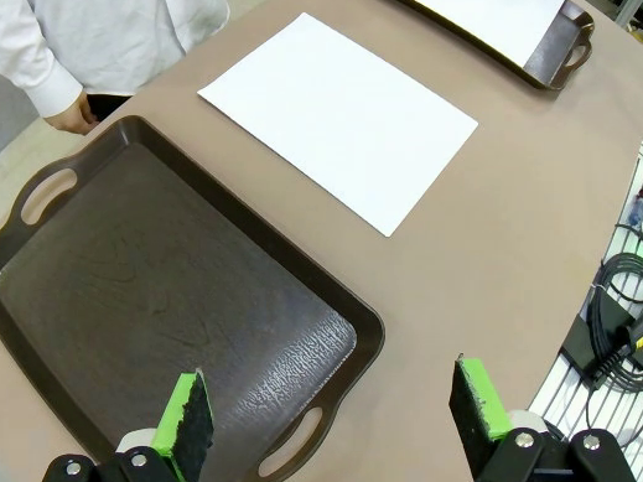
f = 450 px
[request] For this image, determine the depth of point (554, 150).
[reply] 55.2 cm
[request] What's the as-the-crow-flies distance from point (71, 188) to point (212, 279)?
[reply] 20.9 cm
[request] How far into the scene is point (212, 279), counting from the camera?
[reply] 44.4 cm
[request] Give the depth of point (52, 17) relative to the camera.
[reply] 49.9 cm
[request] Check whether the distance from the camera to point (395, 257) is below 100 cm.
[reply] yes
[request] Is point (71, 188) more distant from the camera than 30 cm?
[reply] yes
